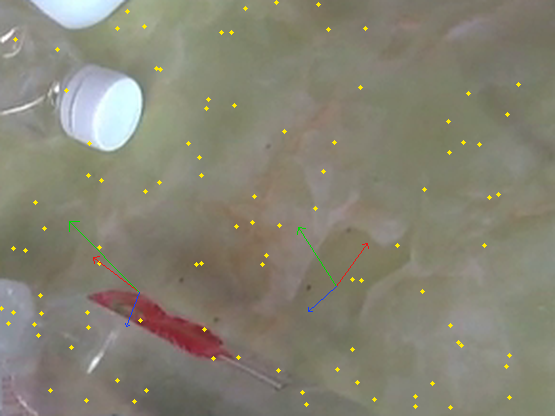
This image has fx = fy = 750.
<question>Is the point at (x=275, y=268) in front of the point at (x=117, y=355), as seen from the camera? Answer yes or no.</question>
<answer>No</answer>
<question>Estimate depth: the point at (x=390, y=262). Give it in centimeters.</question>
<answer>26.2</answer>
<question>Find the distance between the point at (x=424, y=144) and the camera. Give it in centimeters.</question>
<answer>26.6</answer>
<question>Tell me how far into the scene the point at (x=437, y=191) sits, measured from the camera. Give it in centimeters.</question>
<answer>26.1</answer>
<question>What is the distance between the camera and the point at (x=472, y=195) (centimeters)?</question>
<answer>25.6</answer>
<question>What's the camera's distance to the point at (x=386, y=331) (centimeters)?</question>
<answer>25.7</answer>
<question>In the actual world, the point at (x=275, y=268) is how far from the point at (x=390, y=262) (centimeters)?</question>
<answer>4.4</answer>
